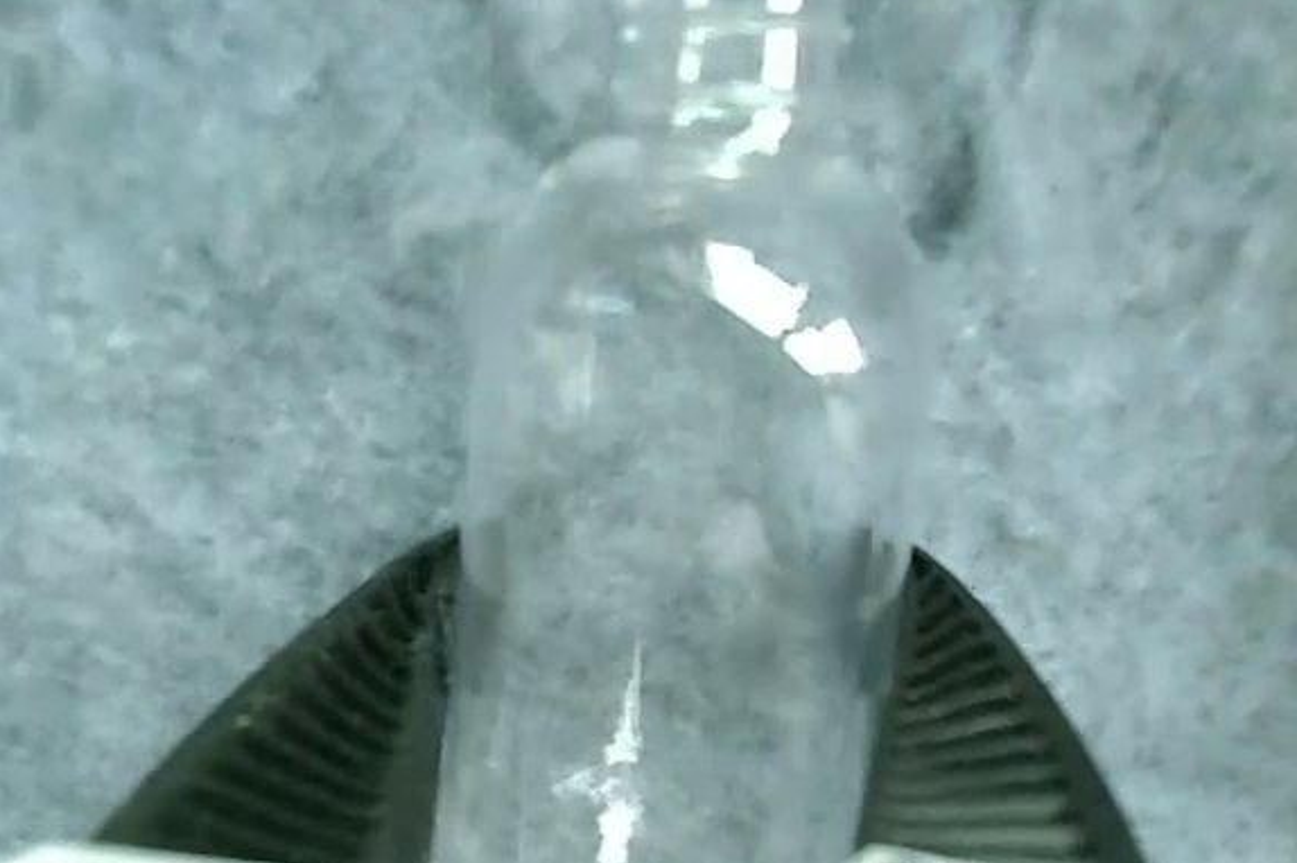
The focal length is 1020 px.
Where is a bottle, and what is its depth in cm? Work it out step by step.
Pixel: (697, 394)
Endpoints: (469, 418), (909, 453)
Apparent size = √((909 - 469)² + (453 - 418)²) = 441 px
Real size ≈ 4.8 cm
Distance from the camera = focal length × real size / apparent size = 1020 × 4.8 / 441 = 11.1 cm
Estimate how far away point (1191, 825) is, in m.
0.13
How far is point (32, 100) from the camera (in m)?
0.10
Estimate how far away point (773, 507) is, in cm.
11.1
